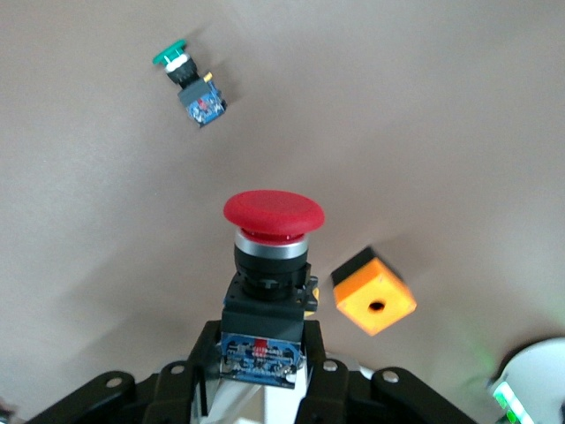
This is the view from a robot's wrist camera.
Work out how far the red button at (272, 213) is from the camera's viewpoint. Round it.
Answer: 13 cm
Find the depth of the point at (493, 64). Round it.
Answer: 35 cm
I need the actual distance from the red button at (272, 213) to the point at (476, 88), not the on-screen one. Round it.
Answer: 35 cm
